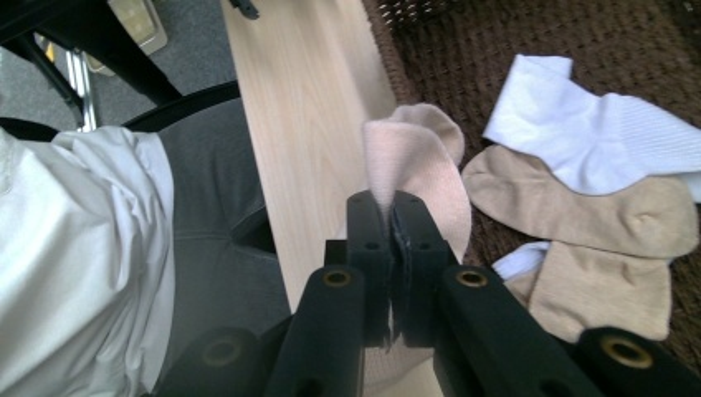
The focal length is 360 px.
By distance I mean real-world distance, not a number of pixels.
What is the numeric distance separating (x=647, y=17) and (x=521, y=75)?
116 mm

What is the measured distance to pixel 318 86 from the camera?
1.245 feet

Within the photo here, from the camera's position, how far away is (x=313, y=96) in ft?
1.243

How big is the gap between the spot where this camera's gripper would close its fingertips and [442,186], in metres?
0.036

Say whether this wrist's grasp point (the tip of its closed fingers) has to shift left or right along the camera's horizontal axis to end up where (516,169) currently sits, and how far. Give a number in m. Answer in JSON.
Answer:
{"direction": "right", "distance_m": 0.129}

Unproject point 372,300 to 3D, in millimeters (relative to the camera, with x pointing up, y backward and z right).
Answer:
(-23, -81, 5)

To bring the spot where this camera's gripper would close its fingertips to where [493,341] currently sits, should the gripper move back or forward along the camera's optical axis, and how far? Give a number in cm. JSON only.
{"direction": "back", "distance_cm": 5.8}

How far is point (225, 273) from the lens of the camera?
0.455 meters

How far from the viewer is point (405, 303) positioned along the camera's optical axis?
8.1 cm

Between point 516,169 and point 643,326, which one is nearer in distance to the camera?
point 643,326

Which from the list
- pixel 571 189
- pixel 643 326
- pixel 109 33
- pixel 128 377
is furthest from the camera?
pixel 109 33

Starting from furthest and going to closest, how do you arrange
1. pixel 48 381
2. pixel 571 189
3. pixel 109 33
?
pixel 109 33
pixel 48 381
pixel 571 189

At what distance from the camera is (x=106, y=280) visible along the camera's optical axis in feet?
1.208

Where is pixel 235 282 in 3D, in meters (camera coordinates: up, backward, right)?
(-0.105, -0.448, -0.143)

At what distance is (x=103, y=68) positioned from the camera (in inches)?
52.91

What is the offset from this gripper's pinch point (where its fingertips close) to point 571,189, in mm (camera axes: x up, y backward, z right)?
(13, -172, 167)

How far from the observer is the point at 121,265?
385 millimetres

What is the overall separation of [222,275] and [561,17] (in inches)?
18.08

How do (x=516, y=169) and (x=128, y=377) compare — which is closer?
(x=516, y=169)

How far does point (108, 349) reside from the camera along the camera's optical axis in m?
0.401

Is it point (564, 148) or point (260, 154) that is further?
point (260, 154)

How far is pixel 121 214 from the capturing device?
40.4 centimetres

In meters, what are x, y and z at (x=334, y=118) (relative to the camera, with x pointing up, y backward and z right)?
(0.081, -0.368, -0.016)

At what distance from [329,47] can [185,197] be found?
0.266m

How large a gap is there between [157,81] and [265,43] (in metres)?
0.327

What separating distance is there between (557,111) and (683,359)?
0.206 metres

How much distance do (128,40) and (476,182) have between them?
550 mm
